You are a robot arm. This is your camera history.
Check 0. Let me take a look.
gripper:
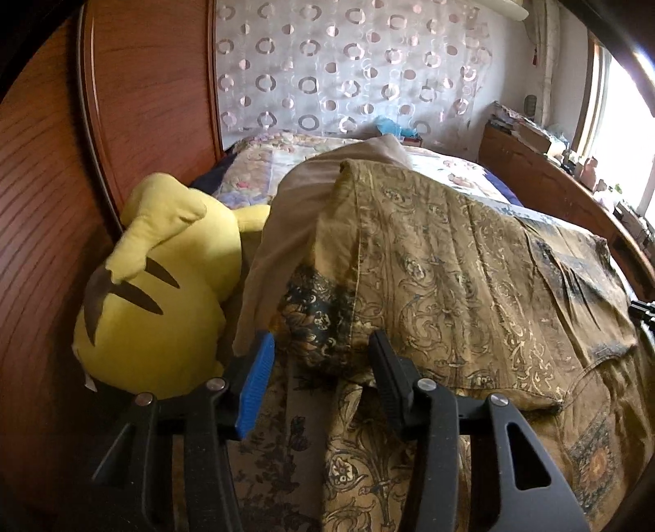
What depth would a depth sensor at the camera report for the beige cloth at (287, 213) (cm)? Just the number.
19.2
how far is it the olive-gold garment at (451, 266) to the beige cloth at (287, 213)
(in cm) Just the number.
12.7
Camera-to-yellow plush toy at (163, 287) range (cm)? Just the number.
28.7
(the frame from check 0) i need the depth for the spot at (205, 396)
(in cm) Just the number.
6.8
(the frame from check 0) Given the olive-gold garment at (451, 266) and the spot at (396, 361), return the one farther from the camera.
olive-gold garment at (451, 266)
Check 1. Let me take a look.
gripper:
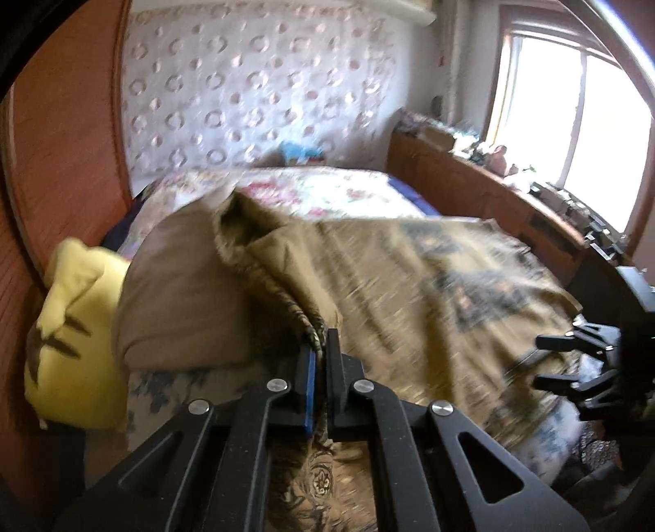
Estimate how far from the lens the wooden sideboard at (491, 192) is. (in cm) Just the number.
125.3
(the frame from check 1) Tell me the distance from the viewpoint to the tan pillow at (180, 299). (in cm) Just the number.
19.9
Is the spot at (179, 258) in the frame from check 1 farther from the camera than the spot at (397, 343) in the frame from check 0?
Yep.
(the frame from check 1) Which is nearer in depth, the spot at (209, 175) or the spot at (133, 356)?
spot at (133, 356)
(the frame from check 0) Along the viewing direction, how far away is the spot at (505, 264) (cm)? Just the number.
17.9
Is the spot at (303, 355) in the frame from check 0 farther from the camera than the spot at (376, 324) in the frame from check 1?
Nope.
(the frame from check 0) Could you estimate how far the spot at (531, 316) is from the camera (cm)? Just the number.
15.2
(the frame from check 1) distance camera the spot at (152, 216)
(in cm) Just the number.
75.2
